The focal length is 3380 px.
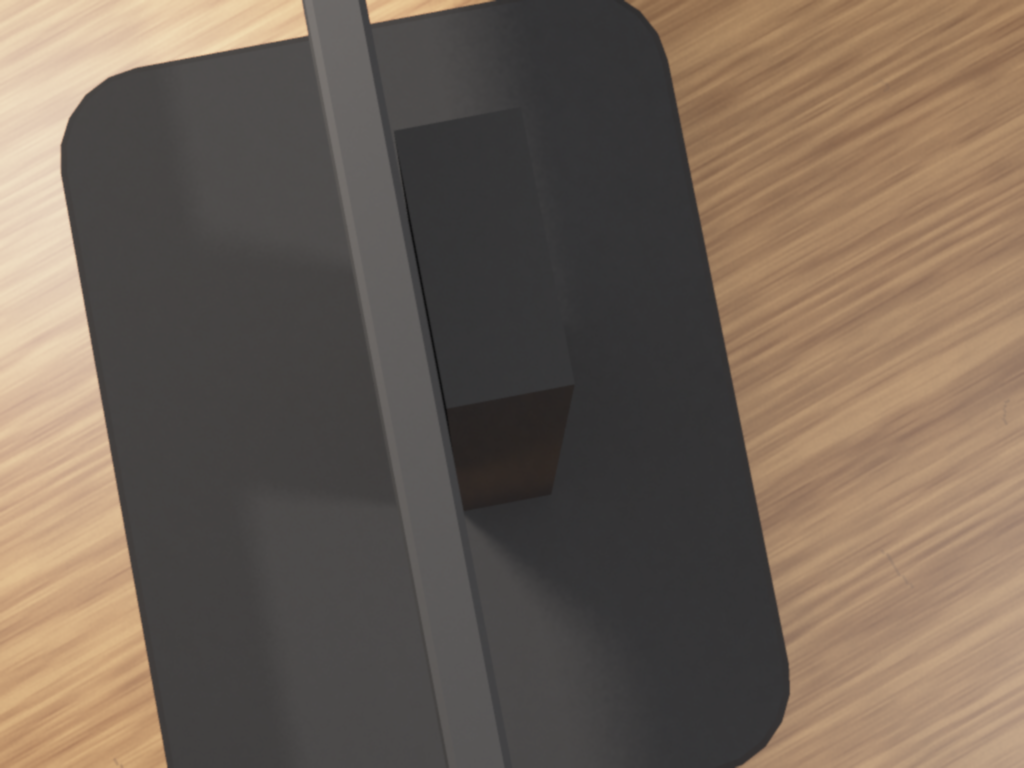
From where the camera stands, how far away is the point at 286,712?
90.9cm

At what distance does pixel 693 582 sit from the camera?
914mm

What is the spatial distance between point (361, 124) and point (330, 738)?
483 mm

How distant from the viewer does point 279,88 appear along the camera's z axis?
0.928 metres

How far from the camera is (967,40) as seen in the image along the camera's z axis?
94.1 centimetres

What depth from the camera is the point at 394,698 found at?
91.0cm

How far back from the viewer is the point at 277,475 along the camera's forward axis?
916 mm

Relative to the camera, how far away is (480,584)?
913 millimetres

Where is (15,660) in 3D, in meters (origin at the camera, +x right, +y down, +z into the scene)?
(-0.135, 0.075, 0.920)

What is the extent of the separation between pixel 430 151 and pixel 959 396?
31.4 centimetres

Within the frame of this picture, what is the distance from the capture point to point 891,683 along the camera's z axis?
0.921 metres

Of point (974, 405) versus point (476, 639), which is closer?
point (476, 639)

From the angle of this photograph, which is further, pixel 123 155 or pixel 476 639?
pixel 123 155

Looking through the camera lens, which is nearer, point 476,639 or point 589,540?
point 476,639

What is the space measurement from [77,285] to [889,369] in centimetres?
22.5

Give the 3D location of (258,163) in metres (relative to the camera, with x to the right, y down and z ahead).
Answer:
(-0.069, -0.060, 0.926)

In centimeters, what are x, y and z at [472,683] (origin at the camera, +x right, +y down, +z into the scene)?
(-0.5, 3.9, 43.6)

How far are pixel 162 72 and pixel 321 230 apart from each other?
62 mm

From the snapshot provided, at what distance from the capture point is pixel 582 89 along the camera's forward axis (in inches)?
36.55

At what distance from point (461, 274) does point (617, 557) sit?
276 mm
